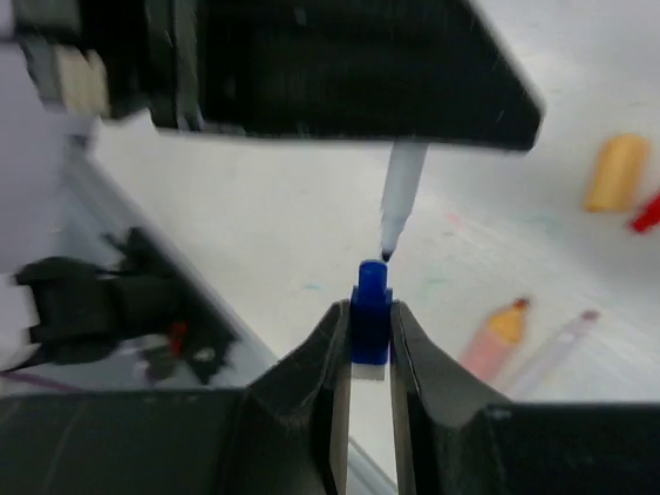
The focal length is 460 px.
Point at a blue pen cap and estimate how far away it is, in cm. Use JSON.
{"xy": [369, 302], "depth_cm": 13.9}
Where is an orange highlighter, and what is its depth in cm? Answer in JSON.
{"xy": [491, 345], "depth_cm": 28.7}
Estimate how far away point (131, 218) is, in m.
0.533
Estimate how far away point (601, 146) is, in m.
0.259
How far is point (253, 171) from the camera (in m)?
0.420
